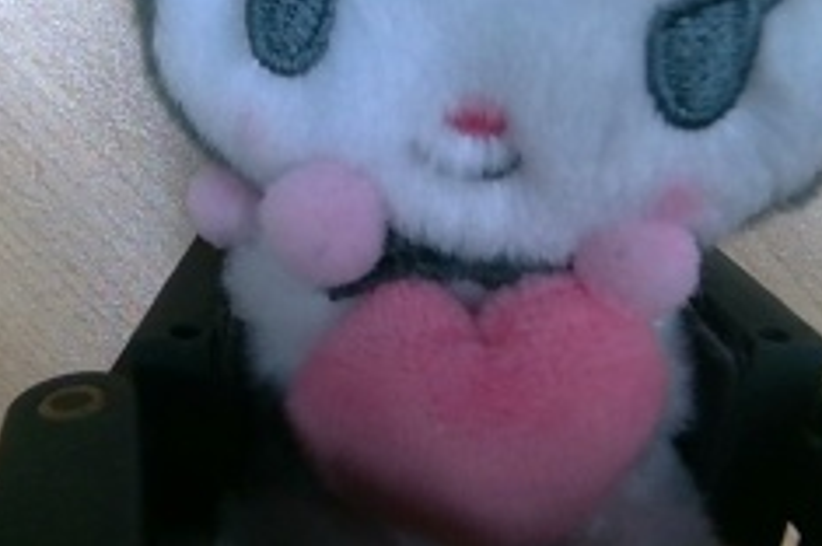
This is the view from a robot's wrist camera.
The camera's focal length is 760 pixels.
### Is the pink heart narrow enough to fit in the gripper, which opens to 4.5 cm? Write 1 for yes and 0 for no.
1

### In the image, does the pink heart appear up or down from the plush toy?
Down.

